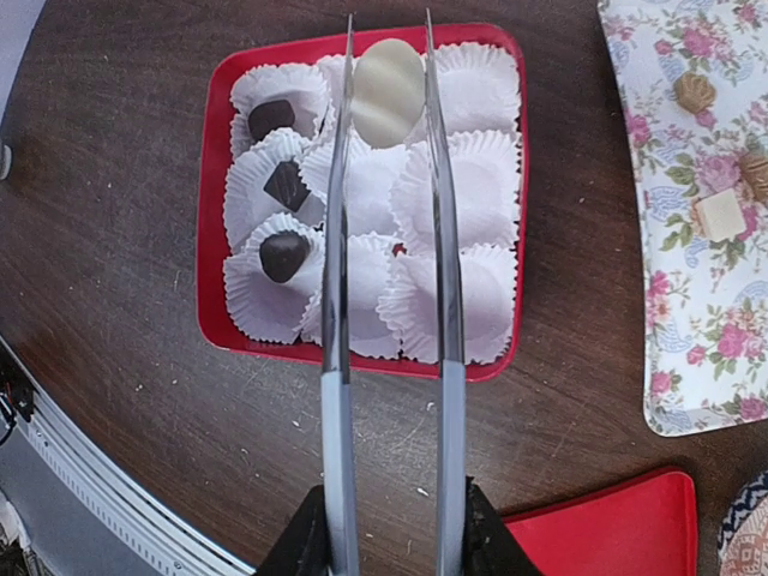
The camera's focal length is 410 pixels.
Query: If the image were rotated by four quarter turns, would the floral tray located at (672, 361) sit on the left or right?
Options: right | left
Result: right
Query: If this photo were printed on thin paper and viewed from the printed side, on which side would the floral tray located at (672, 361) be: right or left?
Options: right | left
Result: right
